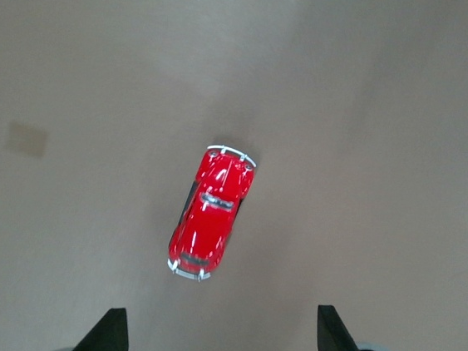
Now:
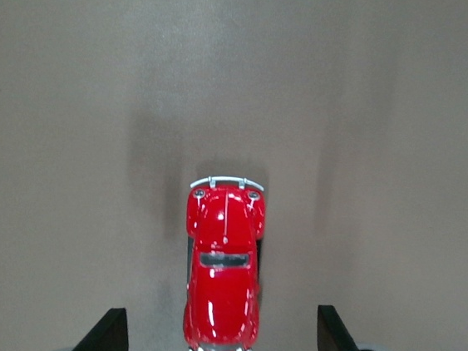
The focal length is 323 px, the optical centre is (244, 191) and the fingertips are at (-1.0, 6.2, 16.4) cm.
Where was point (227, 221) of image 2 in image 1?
[226, 178]
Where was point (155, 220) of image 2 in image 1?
[174, 163]
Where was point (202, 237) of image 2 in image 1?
[206, 183]
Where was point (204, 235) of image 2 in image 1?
[208, 182]
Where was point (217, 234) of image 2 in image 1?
[217, 184]
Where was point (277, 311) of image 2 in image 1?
[236, 255]
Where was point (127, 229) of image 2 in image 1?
[152, 162]
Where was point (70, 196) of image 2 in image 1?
[118, 126]
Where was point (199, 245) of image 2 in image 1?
[203, 188]
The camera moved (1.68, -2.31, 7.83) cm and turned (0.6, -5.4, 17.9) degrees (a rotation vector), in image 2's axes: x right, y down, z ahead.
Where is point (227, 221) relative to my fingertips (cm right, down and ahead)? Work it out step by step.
Same point in image 1: (226, 178)
Lens distortion: small
Without the rotation = (226, 178) rotated by (-0.6, 5.4, -17.9) degrees = (253, 183)
Shift in y = 183 - 221 = -38 px
Pixels from centre = 183 - 191 = -8 px
Depth = (focal length * move down - pixels from centre * move ahead) / shift = (323 * (-2.31) - (-8) * 7.83) / (-38) = (-746.13 - (-62.64)) / (-38) = -683.49 / (-38) = 18.0 cm
Right of the camera = (x - centre x) * depth / focal length = (227 - 244) * 18.0 / 323 = -0.9 cm
Down from the camera = (y - centre y) * depth / focal length = (221 - 191) * 18.0 / 323 = 1.7 cm
Offset = (right, down, depth) - fingertips = (-0.9, 1.7, 18.0) - (-1.0, 6.2, 16.4) = (0.1, -4.5, 1.6) cm
Would the fingertips close on that exact spot? no
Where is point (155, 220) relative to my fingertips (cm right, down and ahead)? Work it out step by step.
Same point in image 1: (174, 163)
Lens distortion: small
Without the rotation = (174, 163) rotated by (-0.6, 5.4, -17.9) degrees = (200, 185)
Shift in x = 200 - 155 = 45 px
Pixels from centre = 200 - 244 = -44 px
Depth = (focal length * move right - pixels from centre * move ahead) / shift = (323 * 1.68 - (-44) * 7.83) / 45 = (542.64 - (-344.52)) / 45 = 887.16 / 45 = 19.7 cm
Right of the camera = (x - centre x) * depth / focal length = (155 - 244) * 19.7 / 323 = -5.4 cm
Down from the camera = (y - centre y) * depth / focal length = (220 - 191) * 19.7 / 323 = 1.8 cm
Offset = (right, down, depth) - fingertips = (-5.4, 1.8, 19.7) - (-1.0, 6.2, 16.4) = (-4.4, -4.4, 3.3) cm
Would the fingertips close on that exact spot? no
